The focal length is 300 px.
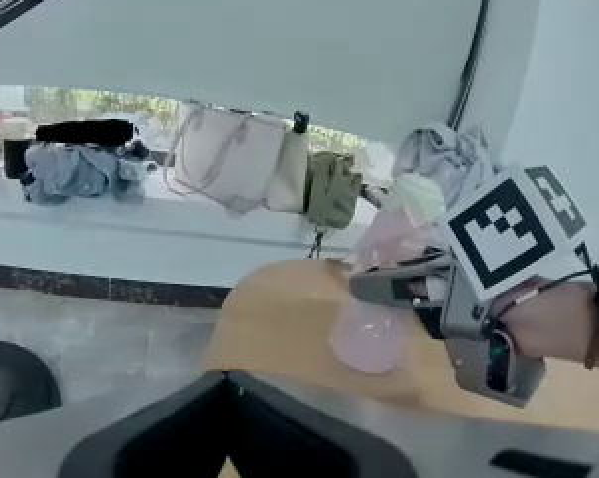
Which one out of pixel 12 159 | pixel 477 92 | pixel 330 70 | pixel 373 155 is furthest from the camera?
pixel 373 155

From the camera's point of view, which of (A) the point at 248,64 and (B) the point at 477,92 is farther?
(B) the point at 477,92

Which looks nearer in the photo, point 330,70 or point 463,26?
point 330,70

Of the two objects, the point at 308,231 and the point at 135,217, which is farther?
the point at 308,231

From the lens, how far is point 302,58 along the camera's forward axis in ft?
2.83

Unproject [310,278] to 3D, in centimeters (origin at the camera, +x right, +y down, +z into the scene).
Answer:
(1.7, 5.9, 45.0)

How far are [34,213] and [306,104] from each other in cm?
88.4

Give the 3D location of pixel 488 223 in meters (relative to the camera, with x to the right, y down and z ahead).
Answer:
(0.120, -0.009, 0.184)

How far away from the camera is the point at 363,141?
4.221 feet

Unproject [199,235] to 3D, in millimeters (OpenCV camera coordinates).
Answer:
(-275, -10, 796)

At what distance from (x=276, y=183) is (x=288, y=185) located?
3.3cm

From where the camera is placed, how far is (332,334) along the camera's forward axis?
1.121 ft

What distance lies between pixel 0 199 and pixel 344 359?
867 millimetres

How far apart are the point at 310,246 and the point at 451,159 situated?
0.58 m

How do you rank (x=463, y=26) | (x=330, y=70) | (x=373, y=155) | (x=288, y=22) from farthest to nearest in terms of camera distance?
(x=373, y=155), (x=463, y=26), (x=330, y=70), (x=288, y=22)

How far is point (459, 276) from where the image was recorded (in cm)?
21.1

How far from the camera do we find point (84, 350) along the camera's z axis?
63.3cm

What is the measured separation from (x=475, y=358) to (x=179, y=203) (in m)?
0.70

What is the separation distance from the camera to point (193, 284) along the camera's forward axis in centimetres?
87.7

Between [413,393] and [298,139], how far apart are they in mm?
590

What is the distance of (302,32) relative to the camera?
0.82 m

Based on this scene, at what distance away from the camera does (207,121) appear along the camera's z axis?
758mm

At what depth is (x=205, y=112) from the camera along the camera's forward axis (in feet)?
2.51
